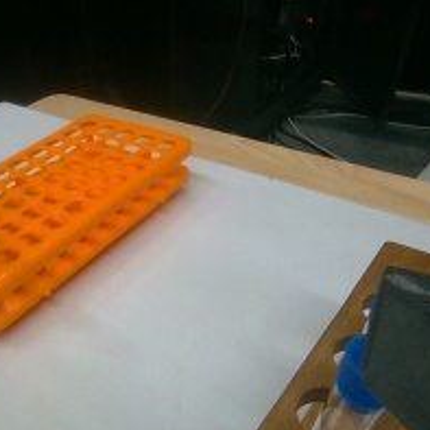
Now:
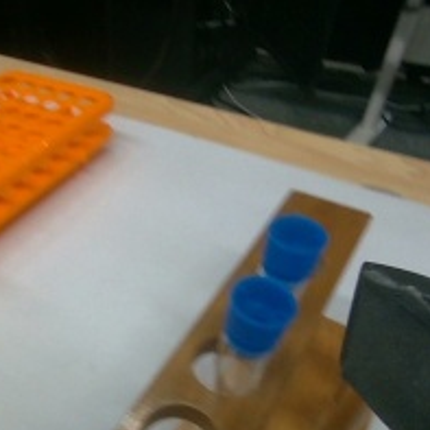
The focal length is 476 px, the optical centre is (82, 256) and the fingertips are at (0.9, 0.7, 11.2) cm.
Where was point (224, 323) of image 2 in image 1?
[336, 375]
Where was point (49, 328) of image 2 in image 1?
[135, 366]
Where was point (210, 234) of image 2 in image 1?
[293, 276]
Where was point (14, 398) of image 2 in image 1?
out of view
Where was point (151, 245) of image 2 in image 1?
[232, 286]
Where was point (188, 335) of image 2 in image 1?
[290, 383]
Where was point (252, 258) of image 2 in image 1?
[350, 309]
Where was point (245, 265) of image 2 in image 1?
[345, 315]
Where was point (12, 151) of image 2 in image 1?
[96, 193]
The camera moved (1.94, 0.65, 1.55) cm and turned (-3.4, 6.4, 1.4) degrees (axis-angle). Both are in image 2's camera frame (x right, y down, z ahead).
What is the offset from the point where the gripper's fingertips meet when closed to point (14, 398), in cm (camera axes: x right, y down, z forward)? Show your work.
Same point in image 1: out of view, so can't triangulate
Depth by eye ≈ 24.5 cm
Right of the camera = (x - centre x) × depth / focal length = (14 - 82) × 24.5 / 476 = -3.5 cm
Down from the camera = (y - centre y) × depth / focal length = (398 - 256) × 24.5 / 476 = 7.3 cm
Offset = (right, down, depth) - fingertips = (-3.5, 7.3, 24.5) - (0.9, 0.7, 11.2) = (-4.4, 6.6, 13.3) cm
Between the fingers? no
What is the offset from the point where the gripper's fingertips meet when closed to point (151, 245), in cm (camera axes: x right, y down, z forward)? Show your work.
Same point in image 1: (232, 286)
Lens distortion: small
Corrected for the turn = (232, 286) rotated by (3.4, -6.4, -1.4) degrees = (175, 254)
Parallax in x = 175 - 151 = 24 px
Pixels from centre = 175 - 82 = 93 px
Depth = (focal length × move right - pixels from centre × move ahead) / parallax = (476 × 1.94 - 93 × 1.55) / 24 = (923.44 - 144.15) / 24 = 779.29 / 24 = 32.5 cm
Right of the camera = (x - centre x) × depth / focal length = (151 - 82) × 32.5 / 476 = 4.7 cm
Down from the camera = (y - centre y) × depth / focal length = (245 - 256) × 32.5 / 476 = -0.8 cm
Offset = (right, down, depth) - fingertips = (4.7, -0.8, 32.5) - (0.9, 0.7, 11.2) = (3.8, -1.5, 21.3) cm
Between the fingers? no
